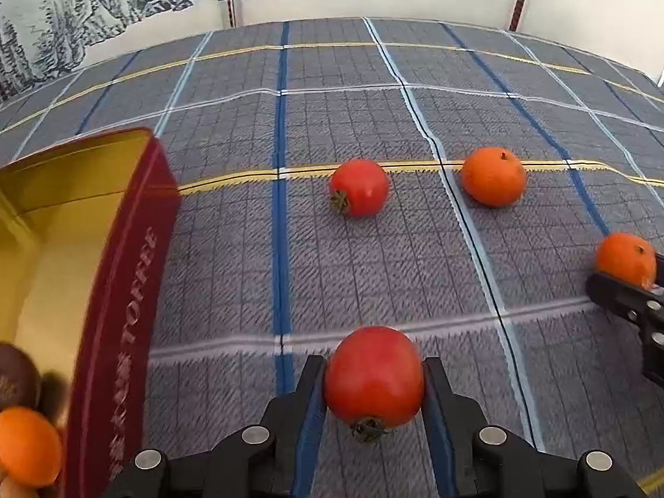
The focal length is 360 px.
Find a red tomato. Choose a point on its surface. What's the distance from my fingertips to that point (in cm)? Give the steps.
Where the fingertips would meet: at (371, 366), depth ~ 13.1 cm
Red tomato: at (359, 186), depth ~ 17.7 cm
Forward = object depth - fingertip depth = 17.7 - 13.1 = 4.6 cm
Right of the fingertips ~ -0.6 cm
Down from the fingertips ~ -7.8 cm
Distance = sqrt(forward**2 + right**2 + down**2) = sqrt(4.6**2 + (-0.6)**2 + (-7.8)**2) = 9.1 cm
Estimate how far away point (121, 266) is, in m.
0.125
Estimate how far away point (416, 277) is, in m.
0.178
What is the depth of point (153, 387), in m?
0.136
